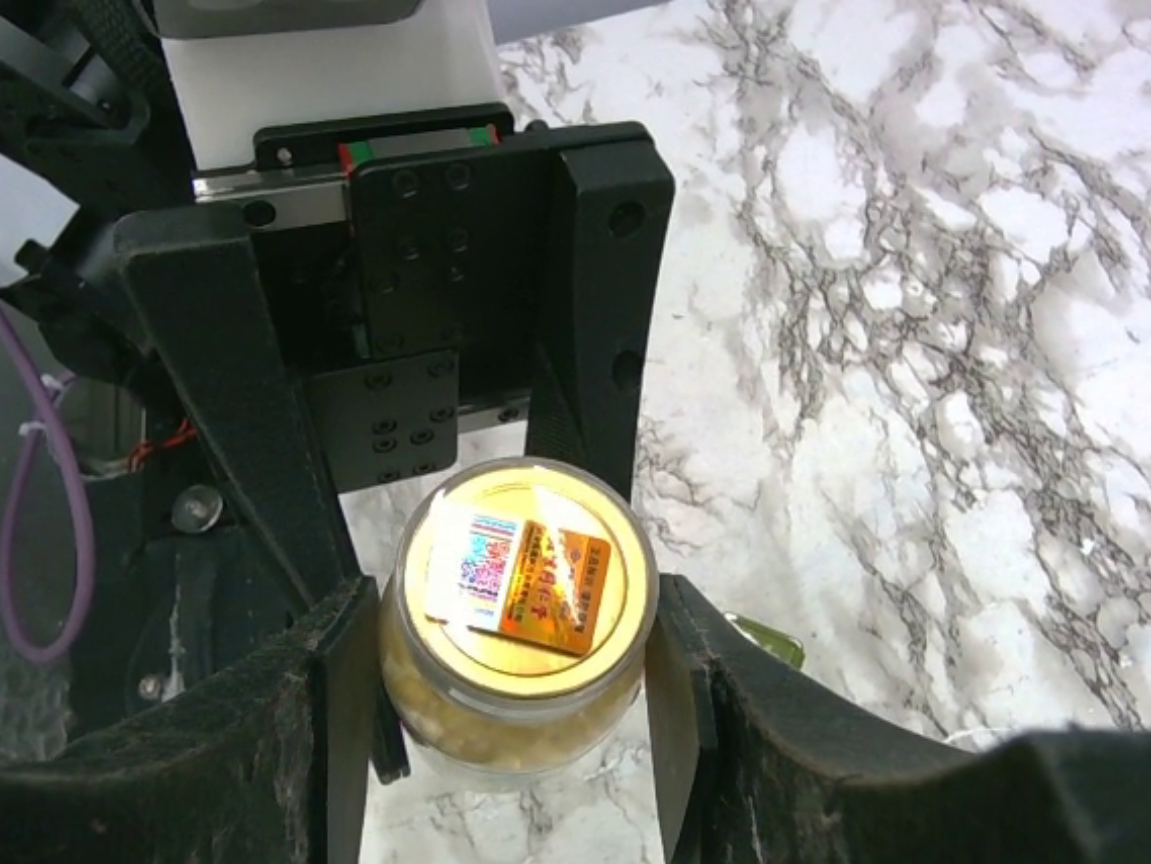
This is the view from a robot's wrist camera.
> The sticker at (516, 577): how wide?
1.7 centimetres
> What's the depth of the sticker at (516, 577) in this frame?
11.8 centimetres
